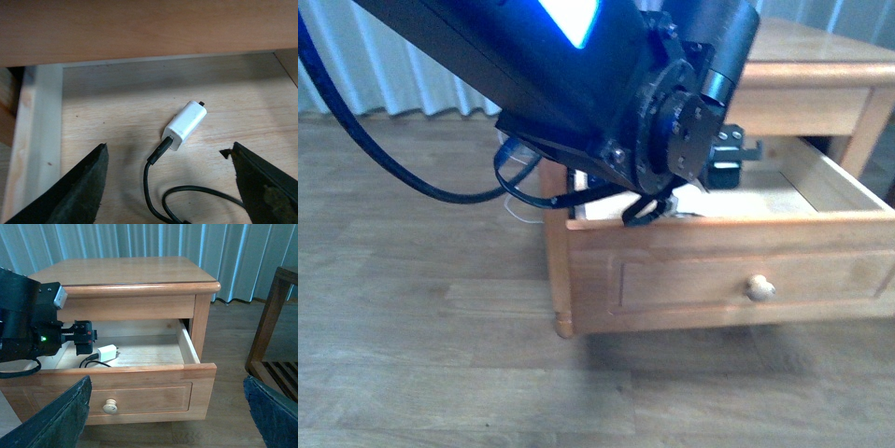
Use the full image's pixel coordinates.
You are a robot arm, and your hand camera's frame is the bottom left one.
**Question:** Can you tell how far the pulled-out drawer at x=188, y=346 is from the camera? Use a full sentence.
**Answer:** From where the picture was taken, the pulled-out drawer at x=188, y=346 is about 0.422 meters away.

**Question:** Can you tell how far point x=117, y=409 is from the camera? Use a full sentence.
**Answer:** From where the picture was taken, point x=117, y=409 is about 0.352 meters away.

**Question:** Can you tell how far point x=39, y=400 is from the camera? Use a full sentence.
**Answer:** From where the picture was taken, point x=39, y=400 is about 0.332 meters away.

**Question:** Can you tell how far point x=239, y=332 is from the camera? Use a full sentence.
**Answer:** From where the picture was taken, point x=239, y=332 is about 1.221 meters away.

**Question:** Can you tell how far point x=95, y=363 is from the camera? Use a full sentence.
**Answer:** From where the picture was taken, point x=95, y=363 is about 0.487 meters away.

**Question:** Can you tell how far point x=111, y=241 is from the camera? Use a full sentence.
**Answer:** From where the picture was taken, point x=111, y=241 is about 1.430 meters away.

